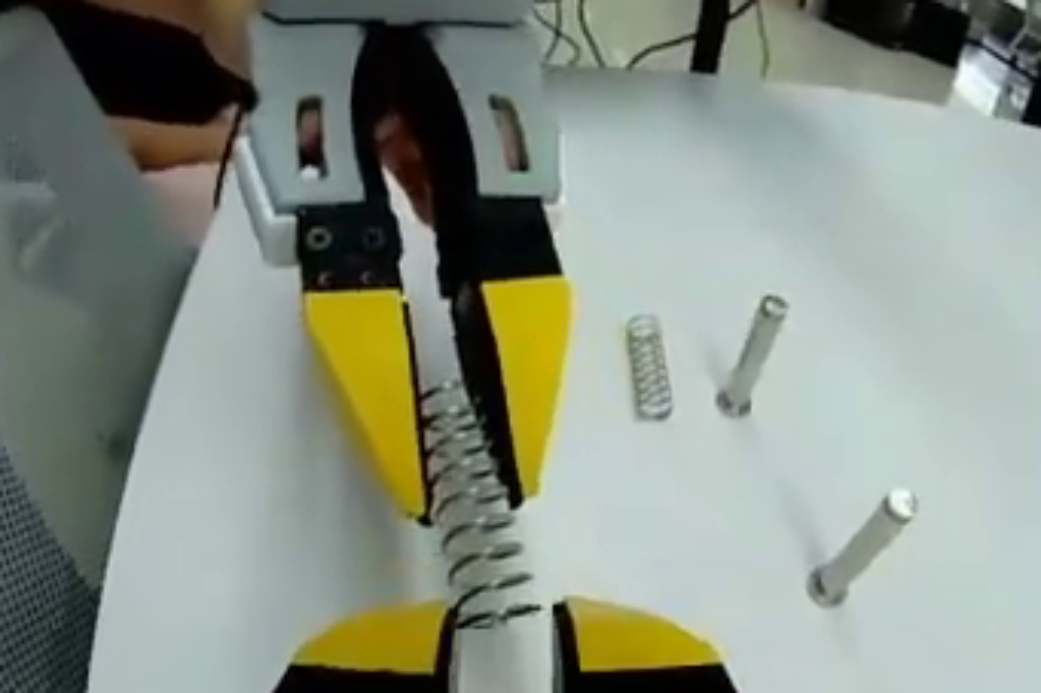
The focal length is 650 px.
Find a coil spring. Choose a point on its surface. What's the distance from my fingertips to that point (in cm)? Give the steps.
Where the fingertips would meet: pixel (503, 619), depth ≈ 12.5 cm
Coil spring: pixel (474, 520), depth ≈ 12.7 cm
Forward = object depth − fingertip depth = 12.7 − 12.5 = 0.2 cm
Right of the fingertips ≈ -0.6 cm
Down from the fingertips ≈ -2.2 cm
Distance = √(forward² + right² + down²) = √(0.2² + (-0.6)² + (-2.2)²) = 2.3 cm
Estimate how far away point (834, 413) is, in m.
0.264
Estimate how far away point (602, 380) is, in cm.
27.8
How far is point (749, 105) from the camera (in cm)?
54.2
